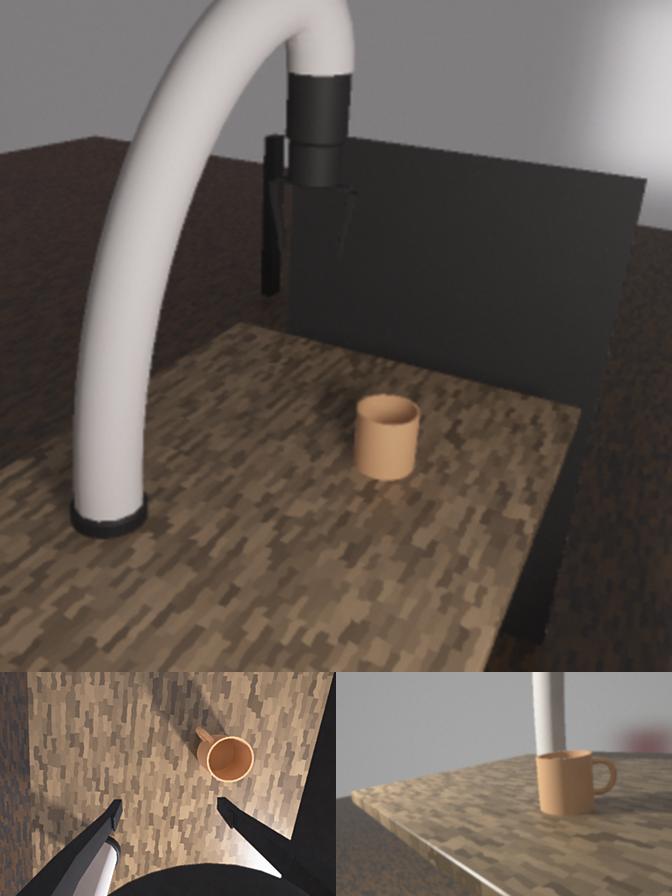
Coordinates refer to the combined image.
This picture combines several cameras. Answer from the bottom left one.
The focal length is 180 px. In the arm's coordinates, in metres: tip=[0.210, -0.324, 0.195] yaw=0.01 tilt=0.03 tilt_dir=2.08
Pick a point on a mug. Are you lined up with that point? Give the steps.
Mug: at (224, 756)
Spot straight below the gripper: (161, 752)
Offset right in the image ≈ 0.141 m
Offset up in the image ≈ -0.012 m
Image right, in the arm's axes = (cos(yaw), sin(yaw)) = (cos(0.01), sin(0.01)) = (1.000, 0.010)
Image up, in the arm's axes = (-sin(yaw), cos(yaw)) = (-0.010, 1.000)
Move = offset right × image right + offset up × image up = 0.141 × (1.000, 0.010) + (-0.012) × (-0.010, 1.000) = (0.141, -0.011) m
Target = tip + move = (0.210, -0.324) + (0.141, -0.011) = (0.351, -0.335) m
Length of the move = √(0.141² + (-0.011)²) = 0.141 m
Lined up (within 0.02 m)? 0.141 ≥ 0.02, so no
